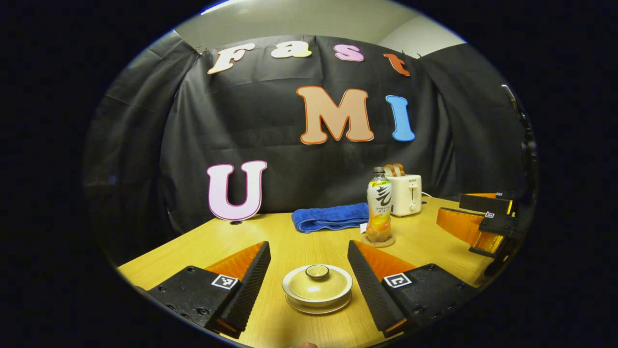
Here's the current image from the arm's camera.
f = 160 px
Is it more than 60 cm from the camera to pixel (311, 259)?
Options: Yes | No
No
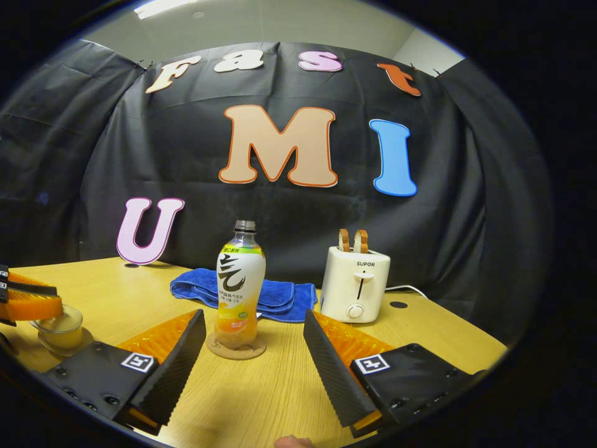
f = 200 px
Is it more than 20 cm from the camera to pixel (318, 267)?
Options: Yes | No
Yes
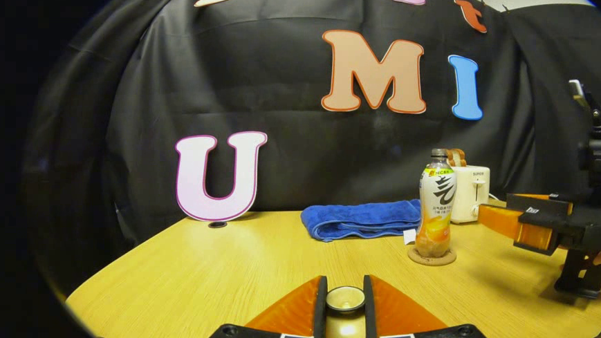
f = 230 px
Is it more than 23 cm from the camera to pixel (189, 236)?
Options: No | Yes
Yes
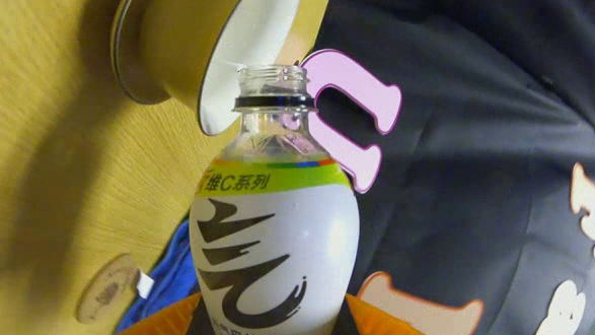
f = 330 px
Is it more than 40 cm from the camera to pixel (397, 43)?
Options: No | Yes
Yes
